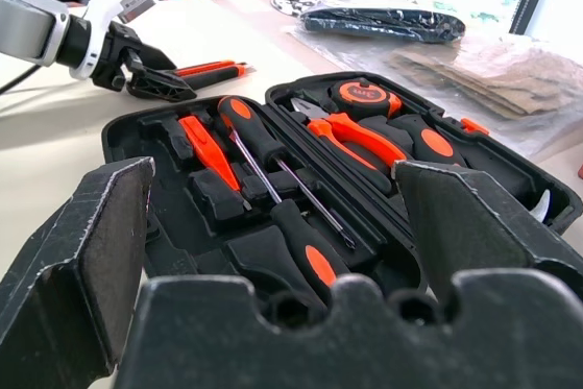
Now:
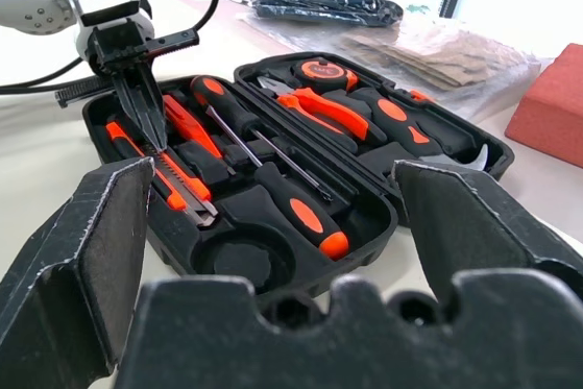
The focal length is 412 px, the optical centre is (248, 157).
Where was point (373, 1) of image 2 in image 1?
[432, 15]
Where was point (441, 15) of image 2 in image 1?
[511, 31]
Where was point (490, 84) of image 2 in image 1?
[563, 114]
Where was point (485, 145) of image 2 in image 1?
[547, 191]
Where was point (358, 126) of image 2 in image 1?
[396, 161]
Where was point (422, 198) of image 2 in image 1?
on the gripper
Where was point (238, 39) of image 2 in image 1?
[281, 54]
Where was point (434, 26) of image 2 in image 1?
[500, 44]
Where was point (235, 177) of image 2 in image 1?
[250, 213]
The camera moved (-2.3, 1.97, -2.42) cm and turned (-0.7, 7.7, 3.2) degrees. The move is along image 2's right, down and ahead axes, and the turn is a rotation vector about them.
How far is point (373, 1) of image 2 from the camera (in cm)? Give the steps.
Match in image 1: (432, 15)
Lens distortion: small
Without the rotation = (432, 15) rotated by (0.7, -7.7, -3.2) degrees = (362, 8)
Disparity in x = 362 - 373 = -11 px
Pixels from centre = 362 - 248 = 114 px
Depth = (focal length × move right - pixels from centre × move ahead) / disparity = (412 × (-2.3) - 114 × (-2.42)) / (-11) = (-947.6 - (-275.88)) / (-11) = -671.72 / (-11) = 61.1 cm
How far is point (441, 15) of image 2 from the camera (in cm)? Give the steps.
Match in image 1: (511, 31)
Lens distortion: small
Without the rotation = (511, 31) rotated by (0.7, -7.7, -3.2) degrees = (433, 22)
Disparity in x = 433 - 441 = -8 px, too small to triangulate
Depth by eye ≈ 93.7 cm
